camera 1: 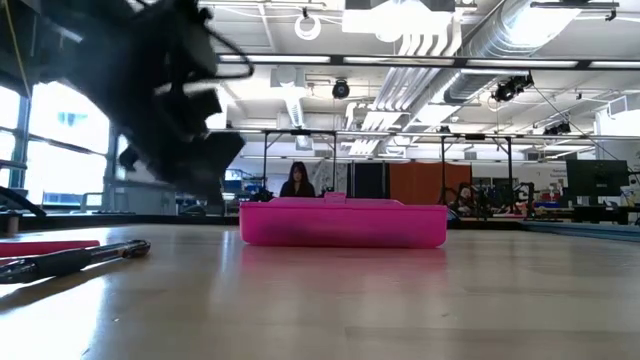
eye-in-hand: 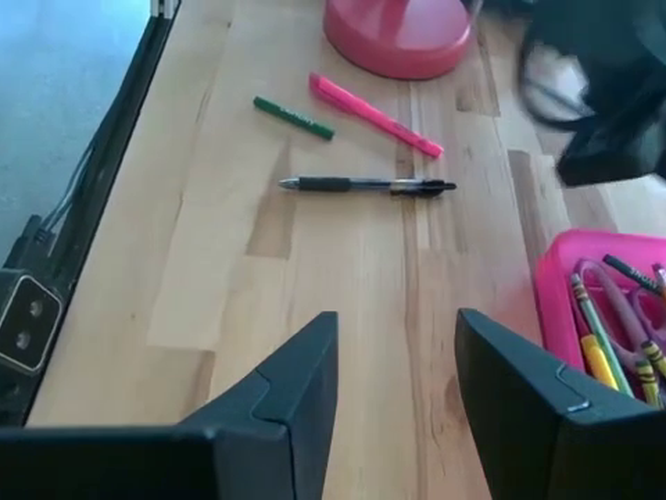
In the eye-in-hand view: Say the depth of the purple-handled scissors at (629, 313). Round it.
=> approximately 31 cm
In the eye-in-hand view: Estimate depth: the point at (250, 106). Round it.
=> approximately 38 cm
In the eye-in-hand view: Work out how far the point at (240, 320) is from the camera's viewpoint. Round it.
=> approximately 29 cm
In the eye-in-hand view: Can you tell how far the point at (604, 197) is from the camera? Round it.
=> approximately 38 cm
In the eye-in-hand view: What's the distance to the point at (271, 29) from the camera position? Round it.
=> approximately 43 cm
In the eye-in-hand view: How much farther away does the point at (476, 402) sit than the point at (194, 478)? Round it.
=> approximately 5 cm
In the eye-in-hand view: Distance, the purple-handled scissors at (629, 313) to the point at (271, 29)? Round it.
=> approximately 39 cm
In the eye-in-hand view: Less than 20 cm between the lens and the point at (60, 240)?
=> no
